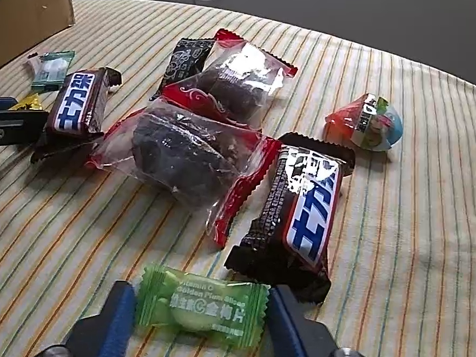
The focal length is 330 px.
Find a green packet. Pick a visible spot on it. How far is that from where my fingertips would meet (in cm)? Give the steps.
Where the fingertips would meet: pixel (200, 300), depth ≈ 12.9 cm
Green packet: pixel (175, 299), depth ≈ 11.8 cm
Ahead = object depth - fingertip depth = 11.8 - 12.9 = -1.1 cm
Right of the fingertips ≈ -0.9 cm
Down from the fingertips ≈ -0.3 cm
Straight-line distance = √(ahead² + right² + down²) = √((-1.1)² + (-0.9)² + (-0.3)²) = 1.5 cm
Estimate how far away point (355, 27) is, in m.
0.494
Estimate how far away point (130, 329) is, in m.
0.109
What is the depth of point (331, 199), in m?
0.130
